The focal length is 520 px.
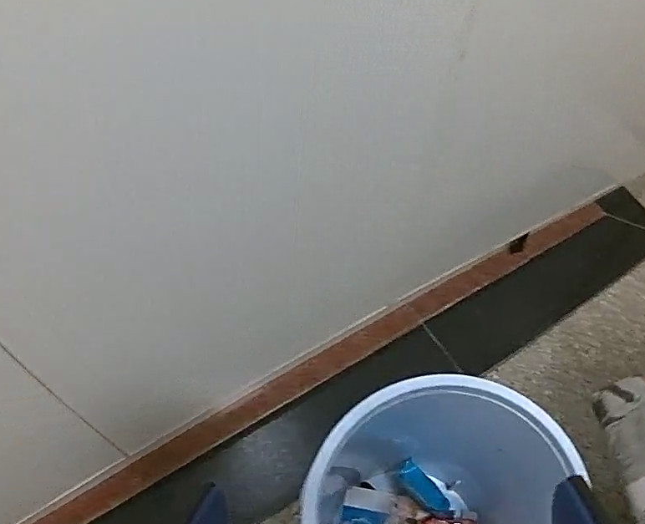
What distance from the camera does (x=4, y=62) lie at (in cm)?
18.3

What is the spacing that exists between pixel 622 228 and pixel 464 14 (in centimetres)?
75.5

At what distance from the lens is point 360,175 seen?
1.364 ft

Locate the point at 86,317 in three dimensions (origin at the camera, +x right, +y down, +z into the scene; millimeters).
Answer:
(-172, 33, 344)

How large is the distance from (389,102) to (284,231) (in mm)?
132

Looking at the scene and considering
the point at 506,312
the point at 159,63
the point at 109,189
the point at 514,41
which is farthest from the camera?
the point at 506,312

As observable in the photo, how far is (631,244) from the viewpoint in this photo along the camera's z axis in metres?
0.87

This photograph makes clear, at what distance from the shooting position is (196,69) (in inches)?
9.97

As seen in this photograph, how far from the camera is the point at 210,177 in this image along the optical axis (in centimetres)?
32.2

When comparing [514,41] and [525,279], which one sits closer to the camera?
[514,41]

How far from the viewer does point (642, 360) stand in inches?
28.55

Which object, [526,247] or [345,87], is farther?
[526,247]

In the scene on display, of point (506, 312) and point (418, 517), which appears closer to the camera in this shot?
point (418, 517)

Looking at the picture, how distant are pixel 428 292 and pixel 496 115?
1.154 feet

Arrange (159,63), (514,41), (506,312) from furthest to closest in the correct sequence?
(506,312)
(514,41)
(159,63)

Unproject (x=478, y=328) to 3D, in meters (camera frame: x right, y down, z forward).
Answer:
(0.237, 0.098, 0.752)

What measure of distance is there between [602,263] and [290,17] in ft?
2.59

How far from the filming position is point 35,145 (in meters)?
0.23

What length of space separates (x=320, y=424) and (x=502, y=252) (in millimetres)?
412

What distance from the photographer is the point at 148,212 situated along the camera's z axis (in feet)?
1.02

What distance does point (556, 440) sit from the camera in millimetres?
388

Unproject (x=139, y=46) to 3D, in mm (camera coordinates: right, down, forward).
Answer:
(-89, -106, 222)

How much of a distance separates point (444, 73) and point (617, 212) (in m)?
0.74
